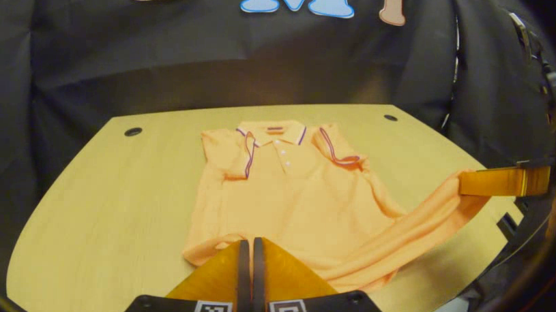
1. Is pixel (74, 172) nearer than 200 mm to the camera or not? True or false?
false
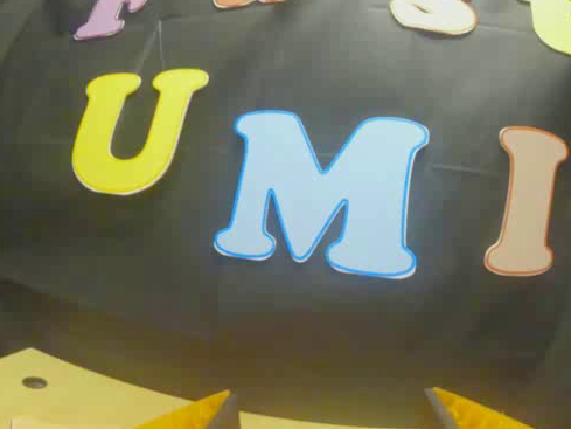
2. Is pixel (339, 181) nearer than 1000 mm to the camera or not? True or false?
true
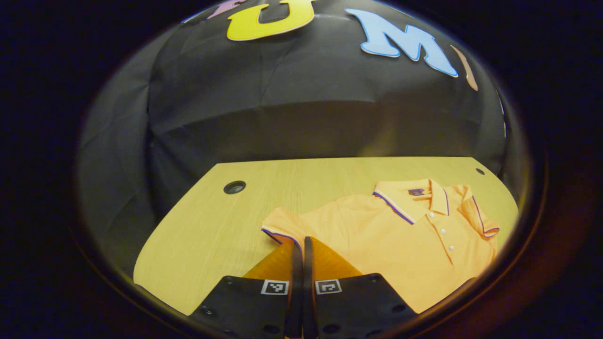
3. Is pixel (301, 265) nearer than 200 mm to the camera or not? True or false?
true
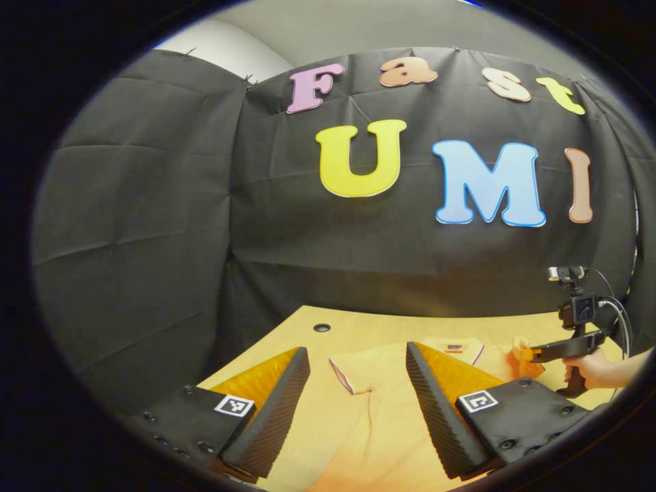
4. Is pixel (229, 316) nearer than 2200 mm to the camera or not? True or false?
true
